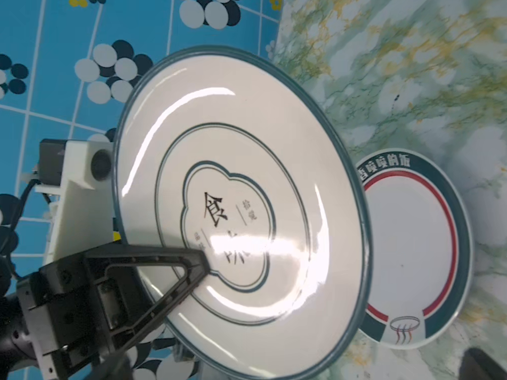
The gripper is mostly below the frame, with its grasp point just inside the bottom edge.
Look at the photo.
1. In the left-right direction, how far is the held plate located at x=255, y=174 from the fingers? Reply in plain English.
My estimate is 18 millimeters to the left.
2. The held plate located at x=255, y=174 — how far ahead of the fingertips along the approach axis? Reply in plain English.
Around 95 millimeters forward.
3. how far is the held plate located at x=255, y=174 off the gripper line vertically in the hand cam
Reply in plain English.
Nudge it 11 millimeters up.
